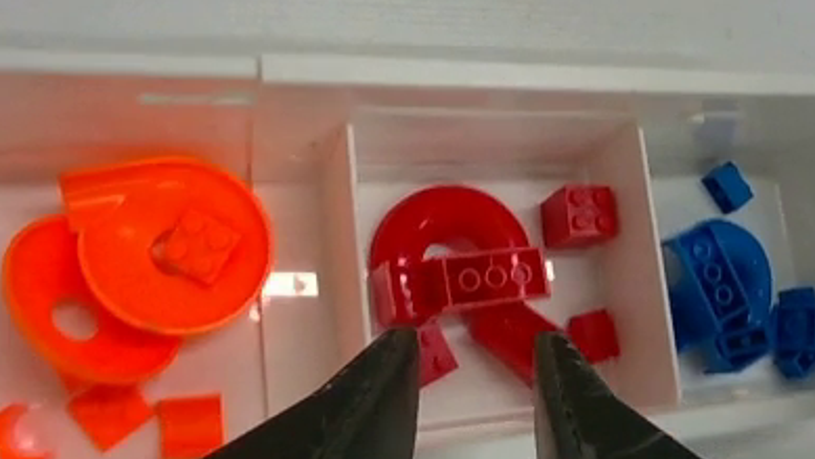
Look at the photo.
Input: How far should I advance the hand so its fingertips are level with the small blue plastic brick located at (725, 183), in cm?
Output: 12.0 cm.
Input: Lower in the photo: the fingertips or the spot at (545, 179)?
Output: The fingertips.
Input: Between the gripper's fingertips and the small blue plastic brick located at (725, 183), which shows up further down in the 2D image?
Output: The gripper's fingertips.
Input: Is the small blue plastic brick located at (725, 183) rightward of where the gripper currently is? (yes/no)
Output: Yes.
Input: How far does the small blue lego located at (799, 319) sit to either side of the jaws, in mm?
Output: 102 mm right.
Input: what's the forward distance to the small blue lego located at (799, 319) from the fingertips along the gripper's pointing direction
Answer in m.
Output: 0.079 m.
